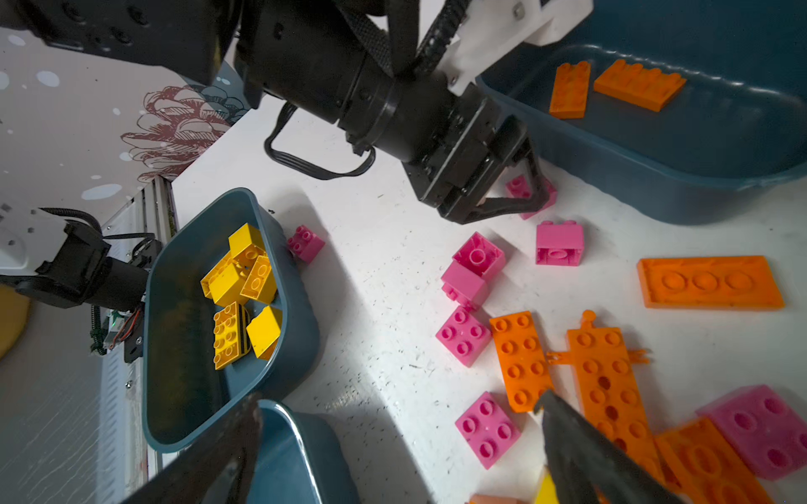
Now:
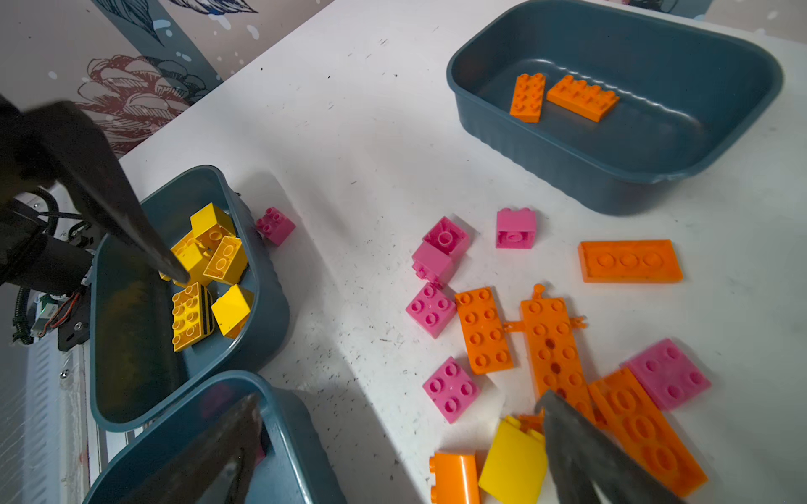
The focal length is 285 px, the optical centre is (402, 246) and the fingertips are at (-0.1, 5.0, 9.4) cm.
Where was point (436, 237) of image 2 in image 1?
[468, 255]
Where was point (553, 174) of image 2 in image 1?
[603, 177]
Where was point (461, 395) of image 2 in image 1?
[498, 438]
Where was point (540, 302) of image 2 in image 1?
[591, 332]
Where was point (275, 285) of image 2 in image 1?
[305, 306]
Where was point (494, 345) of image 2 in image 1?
[537, 379]
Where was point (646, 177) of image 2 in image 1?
[729, 183]
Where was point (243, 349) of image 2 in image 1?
[276, 371]
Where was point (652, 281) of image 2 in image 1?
[740, 307]
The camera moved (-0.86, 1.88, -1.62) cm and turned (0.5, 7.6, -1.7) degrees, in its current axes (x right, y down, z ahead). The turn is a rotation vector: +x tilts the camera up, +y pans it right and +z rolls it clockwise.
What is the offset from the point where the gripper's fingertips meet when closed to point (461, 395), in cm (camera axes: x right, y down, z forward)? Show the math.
In image 1: (498, 438)
Lens distortion: small
Corrected for the turn = (498, 438) rotated by (-0.5, -7.6, 1.7) degrees = (452, 437)
Parallax in y = 437 - 395 = 42 px
Pixels from centre = 437 - 246 = 191 px
Depth = (focal length × move down - pixels from centre × move ahead) / parallax = (285 × 1.88 - 191 × (-1.62)) / 42 = (535.8 - (-309.42)) / 42 = 845.22 / 42 = 20.1 cm
Right of the camera ≈ 4.2 cm
Down from the camera ≈ 9.9 cm
Offset = (right, down, depth) - fingertips = (4.2, 9.9, 20.1) - (-0.1, 5.0, 9.4) = (4.3, 4.9, 10.7) cm
Would closing now pinch that exact spot? no
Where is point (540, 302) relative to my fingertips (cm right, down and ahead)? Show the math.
In image 1: (591, 332)
Lens distortion: small
Corrected for the turn = (591, 332) rotated by (-0.5, -7.6, 1.7) degrees = (539, 333)
Parallax in y = 333 - 302 = 31 px
Pixels from centre = 333 - 246 = 87 px
Depth = (focal length × move down - pixels from centre × move ahead) / parallax = (285 × 1.88 - 87 × (-1.62)) / 31 = (535.8 - (-140.94)) / 31 = 676.74 / 31 = 21.8 cm
Right of the camera ≈ 10.6 cm
Down from the camera ≈ 4.0 cm
Offset = (right, down, depth) - fingertips = (10.6, 4.0, 21.8) - (-0.1, 5.0, 9.4) = (10.7, -1.0, 12.4) cm
Would closing now pinch that exact spot? no
